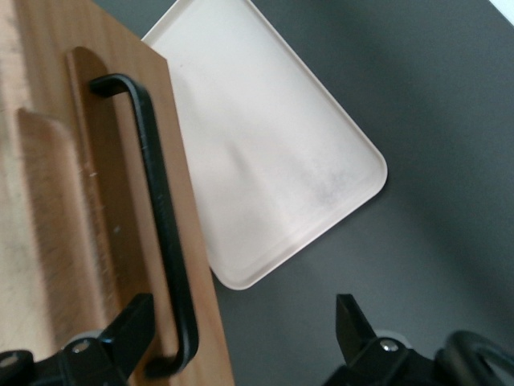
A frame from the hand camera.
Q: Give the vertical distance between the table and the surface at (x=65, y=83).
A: 26.9cm
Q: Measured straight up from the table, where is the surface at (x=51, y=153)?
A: 27.9cm
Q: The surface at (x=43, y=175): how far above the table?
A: 28.5cm
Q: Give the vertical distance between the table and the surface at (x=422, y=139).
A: 0.0cm
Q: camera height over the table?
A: 40.4cm
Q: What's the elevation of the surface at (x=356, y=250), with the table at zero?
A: 0.0cm
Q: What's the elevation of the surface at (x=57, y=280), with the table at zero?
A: 29.0cm
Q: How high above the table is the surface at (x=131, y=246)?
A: 25.3cm
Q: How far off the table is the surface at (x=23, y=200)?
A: 29.4cm
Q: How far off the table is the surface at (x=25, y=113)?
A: 29.0cm
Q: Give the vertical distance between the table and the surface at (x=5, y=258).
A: 28.5cm
